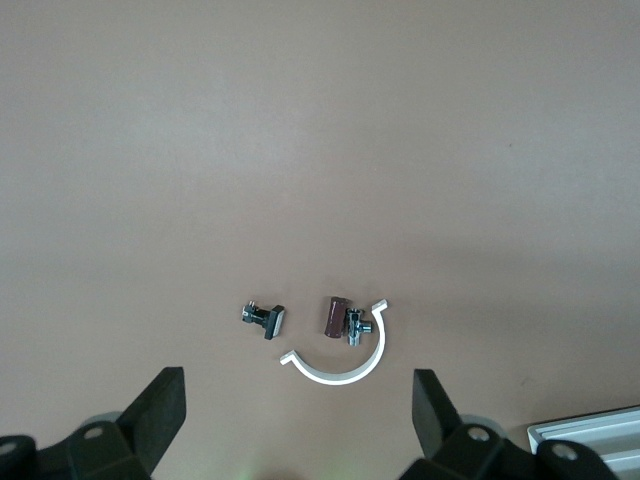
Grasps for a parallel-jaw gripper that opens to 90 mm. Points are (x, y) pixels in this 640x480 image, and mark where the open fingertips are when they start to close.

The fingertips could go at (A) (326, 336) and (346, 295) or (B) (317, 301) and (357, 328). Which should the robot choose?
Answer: A

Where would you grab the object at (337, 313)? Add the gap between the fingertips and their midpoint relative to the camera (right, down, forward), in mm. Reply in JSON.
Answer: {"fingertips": [[333, 340], [342, 292]], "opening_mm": 84, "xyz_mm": [24, 117, 631]}

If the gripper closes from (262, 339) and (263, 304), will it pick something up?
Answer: Yes

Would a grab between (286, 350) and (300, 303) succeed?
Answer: No

